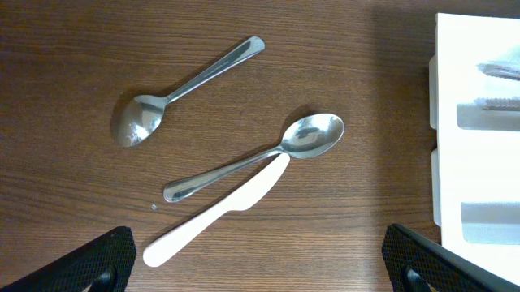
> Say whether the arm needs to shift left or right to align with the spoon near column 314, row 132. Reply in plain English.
To line up with the spoon near column 314, row 132, the gripper must shift right.
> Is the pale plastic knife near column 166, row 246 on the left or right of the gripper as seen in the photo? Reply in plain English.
In this image, the pale plastic knife near column 166, row 246 sits on the gripper's left.
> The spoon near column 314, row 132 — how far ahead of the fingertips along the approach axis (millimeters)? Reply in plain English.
Measured along the approach axis, the fingertips are short of the spoon near column 314, row 132 by 186 mm.
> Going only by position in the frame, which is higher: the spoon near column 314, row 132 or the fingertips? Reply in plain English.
The spoon near column 314, row 132 is higher in the frame.
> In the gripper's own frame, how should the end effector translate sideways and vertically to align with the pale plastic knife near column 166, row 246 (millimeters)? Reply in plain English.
The sideways and vertical offset from the gripper's axis to the pale plastic knife near column 166, row 246 is 94 mm to the left and 133 mm down.
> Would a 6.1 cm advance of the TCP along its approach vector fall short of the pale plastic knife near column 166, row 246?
Yes.
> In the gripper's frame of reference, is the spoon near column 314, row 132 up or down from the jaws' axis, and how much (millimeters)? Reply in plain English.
For the arm to point straight at the spoon near column 314, row 132, its up/down shift in the gripper frame is 37 mm down.
